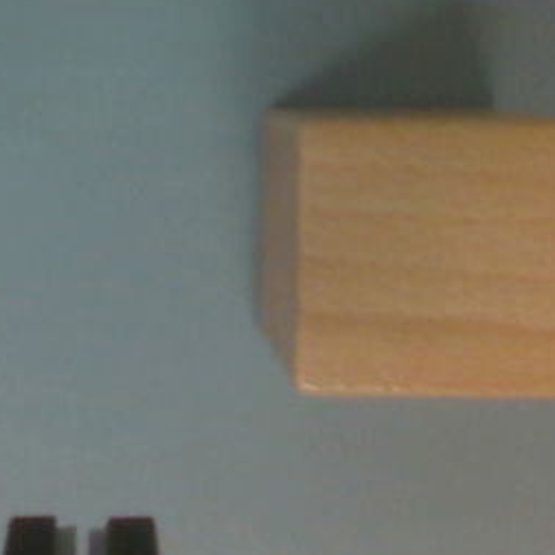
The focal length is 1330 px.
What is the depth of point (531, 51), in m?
0.250
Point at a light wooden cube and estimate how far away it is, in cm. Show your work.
Location: (420, 235)
Opposite edges: (417, 393), (423, 115)
Apparent span = √((423 - 417)² + (393 - 115)²) = 278 px
True span ≈ 4.4 cm
Distance from the camera = focal length × true span / apparent span = 1330 × 4.4 / 278 = 21.1 cm
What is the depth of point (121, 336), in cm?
25.3
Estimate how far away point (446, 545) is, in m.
0.257
